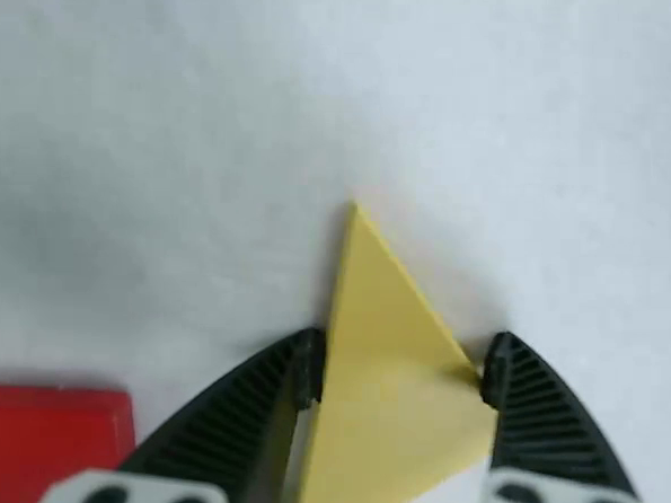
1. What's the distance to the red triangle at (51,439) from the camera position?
12.3 cm
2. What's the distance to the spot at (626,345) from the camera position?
12.6 cm
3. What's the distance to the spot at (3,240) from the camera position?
11.2 cm
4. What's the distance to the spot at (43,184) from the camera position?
10.6 cm
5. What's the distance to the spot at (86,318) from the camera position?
12.0 cm
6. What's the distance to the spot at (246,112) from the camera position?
10.1 cm
